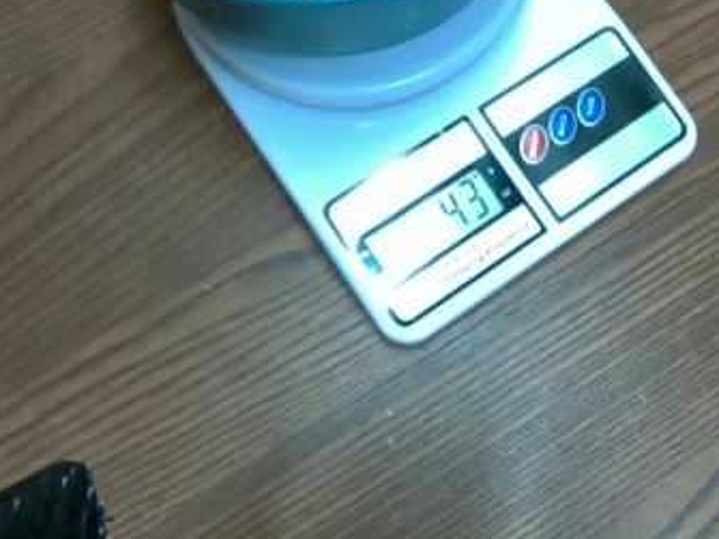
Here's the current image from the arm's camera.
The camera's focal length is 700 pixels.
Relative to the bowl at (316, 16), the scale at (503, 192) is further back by 0.060 m.
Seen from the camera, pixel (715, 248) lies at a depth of 0.268 m.
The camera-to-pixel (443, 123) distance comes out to 0.268 m.
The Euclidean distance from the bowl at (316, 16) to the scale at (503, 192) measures 0.101 m.
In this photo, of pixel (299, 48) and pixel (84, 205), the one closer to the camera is pixel (299, 48).
